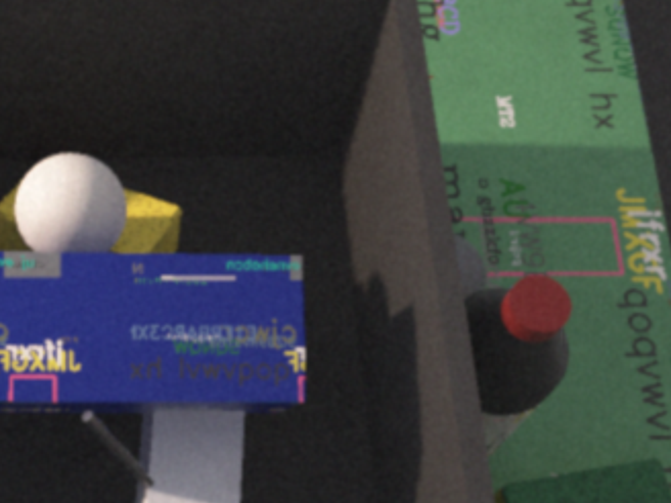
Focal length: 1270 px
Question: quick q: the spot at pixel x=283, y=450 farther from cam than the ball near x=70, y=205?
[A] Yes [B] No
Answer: A

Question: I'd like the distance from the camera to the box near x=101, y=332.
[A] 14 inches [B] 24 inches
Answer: B

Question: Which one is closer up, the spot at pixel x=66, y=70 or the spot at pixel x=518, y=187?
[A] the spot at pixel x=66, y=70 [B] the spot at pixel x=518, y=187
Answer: A

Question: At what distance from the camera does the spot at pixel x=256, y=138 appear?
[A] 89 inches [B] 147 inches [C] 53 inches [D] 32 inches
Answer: D

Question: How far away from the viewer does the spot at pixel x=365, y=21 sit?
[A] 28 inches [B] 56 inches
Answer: A

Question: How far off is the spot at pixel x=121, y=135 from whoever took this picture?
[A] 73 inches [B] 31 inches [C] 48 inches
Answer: B

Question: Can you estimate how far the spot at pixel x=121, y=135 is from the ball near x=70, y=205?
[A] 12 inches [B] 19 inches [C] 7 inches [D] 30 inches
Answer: C

